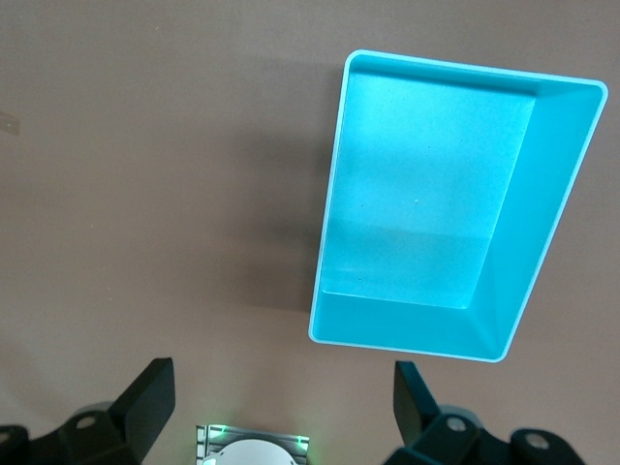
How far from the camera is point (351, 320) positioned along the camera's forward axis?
49.8 centimetres

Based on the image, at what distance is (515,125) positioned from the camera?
45.2cm

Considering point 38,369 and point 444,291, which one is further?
point 38,369

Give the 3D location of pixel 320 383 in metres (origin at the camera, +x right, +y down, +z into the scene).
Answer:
(0.013, 0.242, 0.606)

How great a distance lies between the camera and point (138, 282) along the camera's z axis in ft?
1.79

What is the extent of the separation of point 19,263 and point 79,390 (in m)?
0.24

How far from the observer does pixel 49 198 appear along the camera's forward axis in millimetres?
502

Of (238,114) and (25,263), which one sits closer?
(238,114)

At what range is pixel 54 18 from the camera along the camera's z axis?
1.389ft

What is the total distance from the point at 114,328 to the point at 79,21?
1.383 ft

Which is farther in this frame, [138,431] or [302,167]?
[302,167]

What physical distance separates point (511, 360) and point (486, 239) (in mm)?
215

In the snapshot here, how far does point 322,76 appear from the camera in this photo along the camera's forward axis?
437mm

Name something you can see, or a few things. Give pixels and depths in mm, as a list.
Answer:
- box (446,207): 492 mm

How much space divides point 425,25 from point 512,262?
29.5 centimetres

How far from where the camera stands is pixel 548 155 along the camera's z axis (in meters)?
0.41

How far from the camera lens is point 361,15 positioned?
41.3 centimetres

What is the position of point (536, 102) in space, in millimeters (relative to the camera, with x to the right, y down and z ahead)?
(265, -156, 440)
